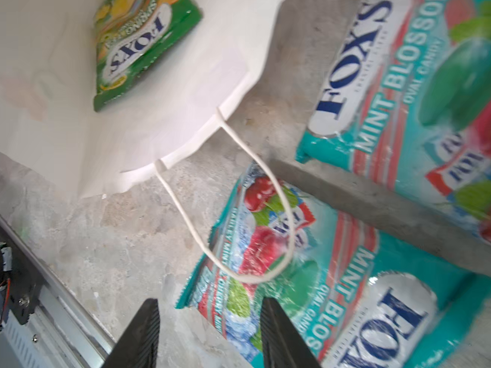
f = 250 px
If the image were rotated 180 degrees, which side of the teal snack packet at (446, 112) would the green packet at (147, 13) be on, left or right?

right

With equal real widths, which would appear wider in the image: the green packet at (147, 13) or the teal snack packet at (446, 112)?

the teal snack packet

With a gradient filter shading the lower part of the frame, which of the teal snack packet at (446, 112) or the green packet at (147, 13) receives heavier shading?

the teal snack packet

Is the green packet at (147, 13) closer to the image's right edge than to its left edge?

no

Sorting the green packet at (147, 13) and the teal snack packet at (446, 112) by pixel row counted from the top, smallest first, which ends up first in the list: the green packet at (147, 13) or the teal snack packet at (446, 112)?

the green packet

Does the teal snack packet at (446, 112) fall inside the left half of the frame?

no

